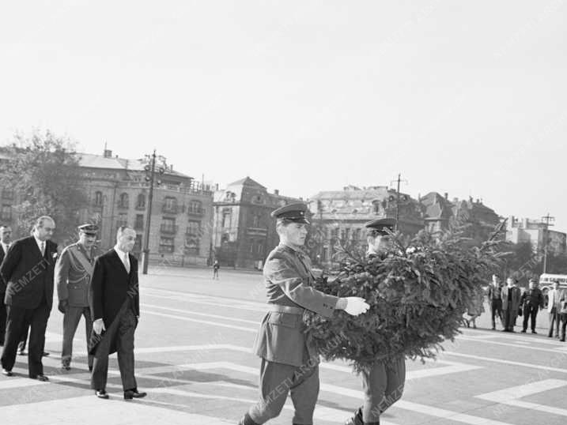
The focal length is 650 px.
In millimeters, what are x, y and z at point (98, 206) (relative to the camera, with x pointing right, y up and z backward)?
(-21873, 686, -76469)

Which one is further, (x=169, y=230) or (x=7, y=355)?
(x=169, y=230)

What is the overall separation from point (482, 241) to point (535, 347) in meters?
11.5

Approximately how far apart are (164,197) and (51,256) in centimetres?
6968

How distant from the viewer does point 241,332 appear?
1362 cm

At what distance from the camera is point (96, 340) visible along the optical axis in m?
7.02

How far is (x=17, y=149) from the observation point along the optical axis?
5740 cm

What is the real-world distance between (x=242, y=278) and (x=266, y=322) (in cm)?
4659

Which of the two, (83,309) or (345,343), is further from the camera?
(83,309)

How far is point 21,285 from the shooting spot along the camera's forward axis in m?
7.77

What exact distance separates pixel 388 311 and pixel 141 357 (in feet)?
19.2

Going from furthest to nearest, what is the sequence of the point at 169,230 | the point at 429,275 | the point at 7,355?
the point at 169,230
the point at 7,355
the point at 429,275

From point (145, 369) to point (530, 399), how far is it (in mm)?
5094

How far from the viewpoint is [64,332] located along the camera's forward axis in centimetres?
839

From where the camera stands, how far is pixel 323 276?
16.3 feet

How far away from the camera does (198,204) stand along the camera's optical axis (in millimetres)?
79007

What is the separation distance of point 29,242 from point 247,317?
9.44 metres

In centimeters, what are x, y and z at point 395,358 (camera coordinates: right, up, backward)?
(85, -112, -493)

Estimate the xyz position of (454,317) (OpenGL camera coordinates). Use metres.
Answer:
(1.28, -0.79, -4.86)

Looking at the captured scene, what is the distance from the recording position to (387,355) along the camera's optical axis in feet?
15.8

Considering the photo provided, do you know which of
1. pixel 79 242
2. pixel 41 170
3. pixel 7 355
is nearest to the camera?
pixel 7 355

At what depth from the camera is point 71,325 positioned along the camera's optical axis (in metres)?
8.53

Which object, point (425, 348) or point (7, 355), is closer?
point (425, 348)
